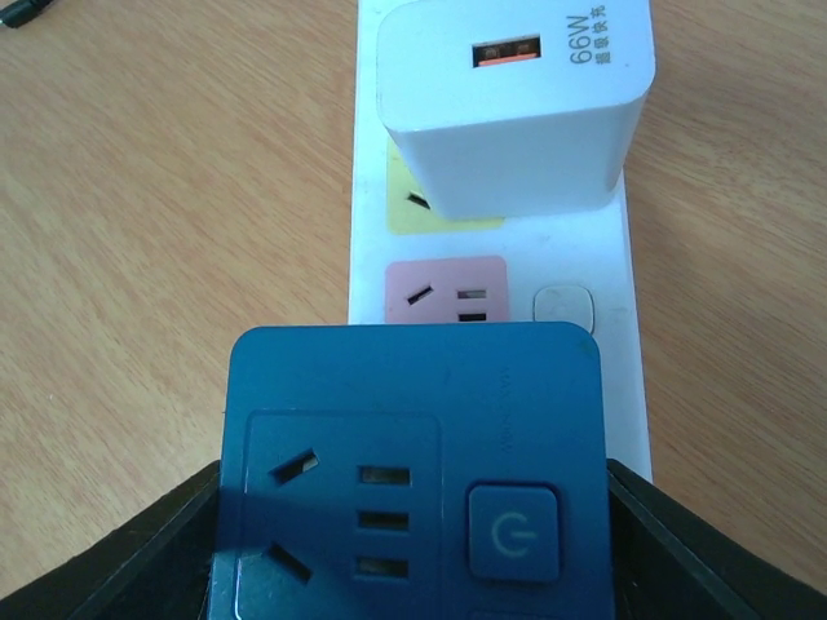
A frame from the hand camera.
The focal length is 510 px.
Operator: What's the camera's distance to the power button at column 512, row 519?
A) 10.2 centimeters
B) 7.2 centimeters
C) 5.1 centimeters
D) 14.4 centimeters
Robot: B
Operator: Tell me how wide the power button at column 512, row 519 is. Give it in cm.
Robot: 1.2 centimeters
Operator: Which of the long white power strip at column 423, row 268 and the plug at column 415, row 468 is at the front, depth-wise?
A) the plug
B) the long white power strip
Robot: A
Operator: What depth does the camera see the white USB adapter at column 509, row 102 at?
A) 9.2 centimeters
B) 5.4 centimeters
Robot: A
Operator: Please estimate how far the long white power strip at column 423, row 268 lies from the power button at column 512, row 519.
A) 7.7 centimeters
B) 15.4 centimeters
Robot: A
